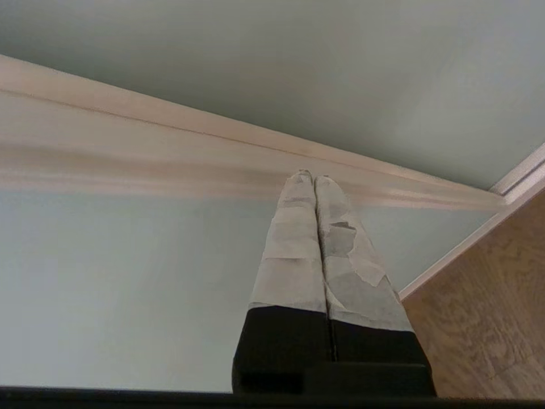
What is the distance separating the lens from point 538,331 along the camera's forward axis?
0.74 meters

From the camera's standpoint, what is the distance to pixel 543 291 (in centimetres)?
73.8

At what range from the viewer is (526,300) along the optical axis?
2.475 feet

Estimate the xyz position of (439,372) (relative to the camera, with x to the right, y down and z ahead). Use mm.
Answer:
(388, 390, 830)

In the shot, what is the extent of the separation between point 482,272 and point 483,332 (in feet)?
0.43

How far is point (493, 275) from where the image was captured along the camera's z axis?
0.80 m

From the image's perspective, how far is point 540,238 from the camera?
74.8 centimetres

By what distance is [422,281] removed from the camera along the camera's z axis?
0.88 m

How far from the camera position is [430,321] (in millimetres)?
858

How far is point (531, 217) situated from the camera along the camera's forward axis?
76.2 cm

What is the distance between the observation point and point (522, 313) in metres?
0.76

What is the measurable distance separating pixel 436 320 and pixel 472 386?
0.503 feet

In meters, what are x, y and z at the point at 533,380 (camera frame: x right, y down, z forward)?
(0.539, 0.363, 0.734)

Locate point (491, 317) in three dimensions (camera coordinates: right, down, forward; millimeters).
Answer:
(485, 249, 789)
